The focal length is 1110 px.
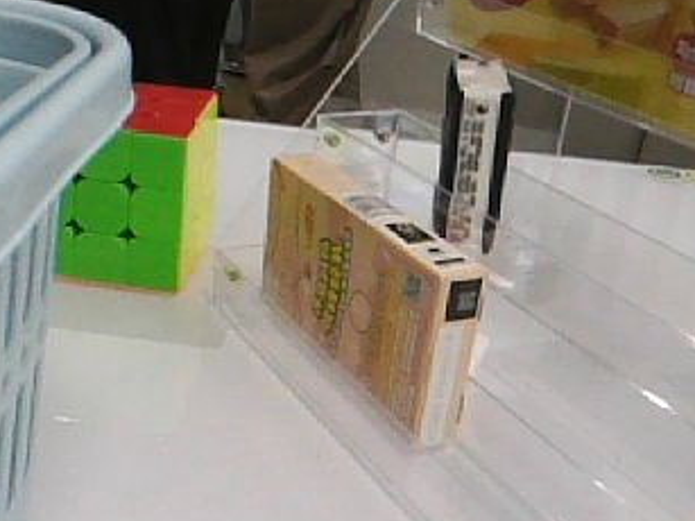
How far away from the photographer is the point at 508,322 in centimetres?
61.4

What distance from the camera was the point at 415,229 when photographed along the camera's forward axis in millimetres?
488

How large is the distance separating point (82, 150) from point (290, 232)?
0.908ft

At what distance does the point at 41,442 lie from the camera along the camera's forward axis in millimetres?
460

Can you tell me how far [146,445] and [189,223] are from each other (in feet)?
0.547

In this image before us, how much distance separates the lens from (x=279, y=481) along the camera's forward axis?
0.455m

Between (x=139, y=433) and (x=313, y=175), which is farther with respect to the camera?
(x=313, y=175)

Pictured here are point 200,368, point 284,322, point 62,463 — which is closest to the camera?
point 62,463

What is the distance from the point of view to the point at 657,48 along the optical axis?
1.511ft

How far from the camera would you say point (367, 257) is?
0.496 m

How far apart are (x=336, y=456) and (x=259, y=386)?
64 millimetres

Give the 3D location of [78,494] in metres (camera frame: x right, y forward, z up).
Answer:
(-0.106, 0.430, -0.093)

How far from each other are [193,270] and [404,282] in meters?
0.194

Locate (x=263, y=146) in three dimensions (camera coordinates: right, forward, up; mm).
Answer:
(-63, 839, 86)

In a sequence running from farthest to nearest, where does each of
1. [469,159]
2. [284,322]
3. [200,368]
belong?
1. [284,322]
2. [200,368]
3. [469,159]

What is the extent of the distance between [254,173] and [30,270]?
45.4 centimetres

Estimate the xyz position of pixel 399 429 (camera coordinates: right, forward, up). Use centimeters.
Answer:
(2.3, 49.1, -7.4)

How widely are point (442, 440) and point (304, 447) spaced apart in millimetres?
60

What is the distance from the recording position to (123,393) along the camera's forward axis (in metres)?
0.503

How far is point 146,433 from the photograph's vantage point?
0.476m

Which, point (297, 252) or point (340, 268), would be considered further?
point (297, 252)

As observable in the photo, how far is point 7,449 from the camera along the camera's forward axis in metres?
0.345

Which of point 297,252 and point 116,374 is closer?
point 116,374
